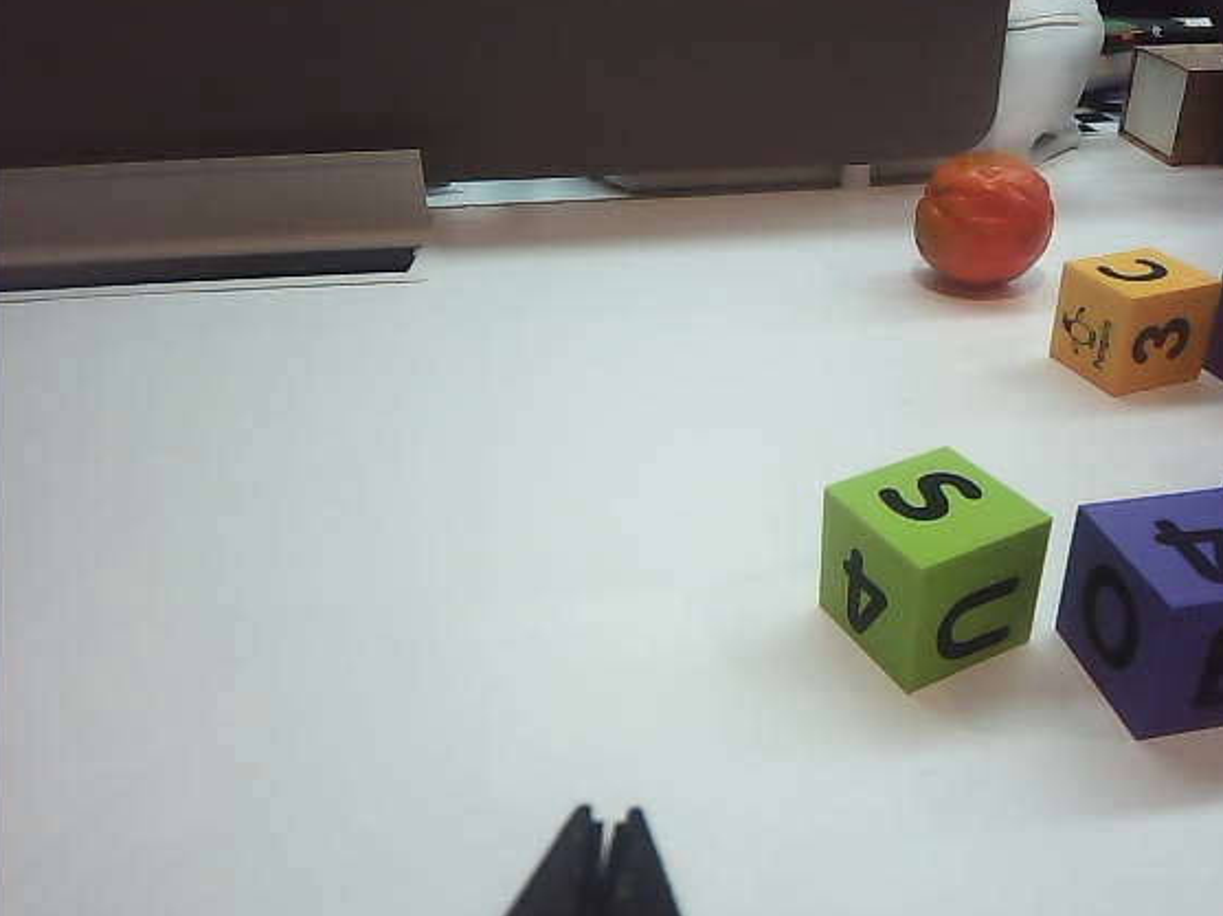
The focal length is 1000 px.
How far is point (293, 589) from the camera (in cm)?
36.6
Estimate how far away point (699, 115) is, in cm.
72.2
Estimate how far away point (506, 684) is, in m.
0.321
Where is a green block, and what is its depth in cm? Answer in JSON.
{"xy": [934, 565], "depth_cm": 28.7}
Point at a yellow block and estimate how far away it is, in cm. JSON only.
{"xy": [1131, 321], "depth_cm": 45.4}
